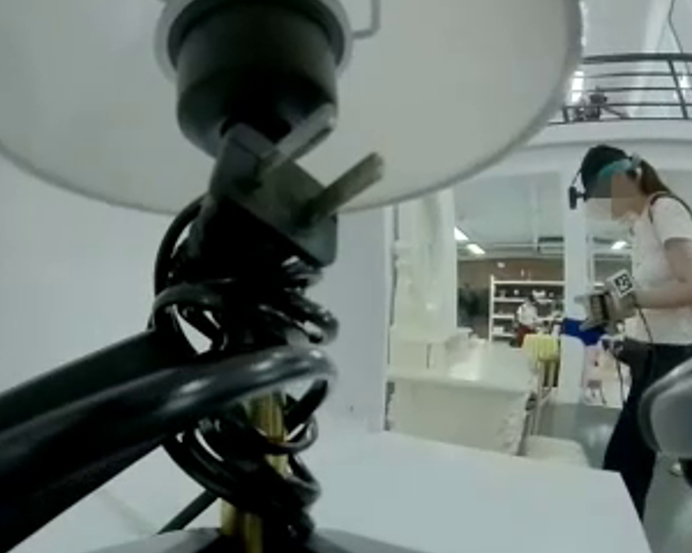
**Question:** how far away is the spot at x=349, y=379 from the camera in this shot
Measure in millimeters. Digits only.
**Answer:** 570

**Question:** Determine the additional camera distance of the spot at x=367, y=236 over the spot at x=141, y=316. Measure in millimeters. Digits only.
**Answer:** 139

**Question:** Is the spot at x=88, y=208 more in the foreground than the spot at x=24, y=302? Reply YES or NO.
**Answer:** NO

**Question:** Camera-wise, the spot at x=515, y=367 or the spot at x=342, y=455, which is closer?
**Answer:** spot at x=342, y=455

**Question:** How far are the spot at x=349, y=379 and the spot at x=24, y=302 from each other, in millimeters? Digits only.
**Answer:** 492

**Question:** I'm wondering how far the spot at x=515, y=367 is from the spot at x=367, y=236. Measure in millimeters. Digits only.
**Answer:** 937

